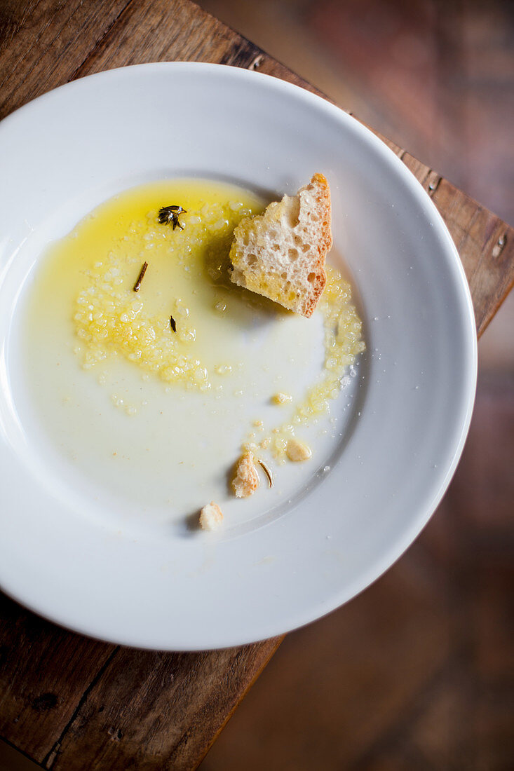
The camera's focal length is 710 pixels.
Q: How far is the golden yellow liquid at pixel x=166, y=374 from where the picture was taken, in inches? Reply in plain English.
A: The golden yellow liquid at pixel x=166, y=374 appears at a camera distance of 12.5 in.
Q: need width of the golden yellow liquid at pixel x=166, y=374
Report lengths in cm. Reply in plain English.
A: Measured across, the golden yellow liquid at pixel x=166, y=374 comes to 15.0 cm.
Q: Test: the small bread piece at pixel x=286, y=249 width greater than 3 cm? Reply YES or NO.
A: YES
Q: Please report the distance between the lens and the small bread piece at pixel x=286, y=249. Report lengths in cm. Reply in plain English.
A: The range from the camera to the small bread piece at pixel x=286, y=249 is 30.9 cm.
